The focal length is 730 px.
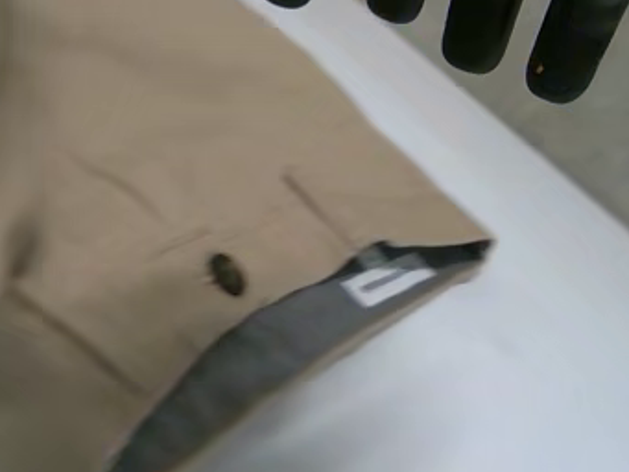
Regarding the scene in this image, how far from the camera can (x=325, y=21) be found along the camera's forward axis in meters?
0.718

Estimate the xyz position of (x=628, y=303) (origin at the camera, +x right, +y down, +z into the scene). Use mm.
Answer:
(243, 52, 578)

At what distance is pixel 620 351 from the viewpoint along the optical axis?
532mm

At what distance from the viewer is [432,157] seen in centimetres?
60.9

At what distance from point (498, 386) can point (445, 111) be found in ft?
1.007

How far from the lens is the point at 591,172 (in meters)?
0.687

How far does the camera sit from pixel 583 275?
57.9cm

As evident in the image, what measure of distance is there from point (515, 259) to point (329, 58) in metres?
0.246

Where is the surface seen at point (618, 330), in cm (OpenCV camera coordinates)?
(22.3, 7.0, 54.8)

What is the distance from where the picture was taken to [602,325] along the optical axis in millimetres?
545

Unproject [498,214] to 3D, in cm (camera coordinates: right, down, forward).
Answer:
(14.7, -1.7, 59.1)

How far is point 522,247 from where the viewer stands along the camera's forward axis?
22.49 inches

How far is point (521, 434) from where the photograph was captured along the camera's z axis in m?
0.438

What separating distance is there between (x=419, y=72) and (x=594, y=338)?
1.050 feet

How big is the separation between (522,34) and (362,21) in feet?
0.535

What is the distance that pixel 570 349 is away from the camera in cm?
51.1

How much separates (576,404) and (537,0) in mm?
399
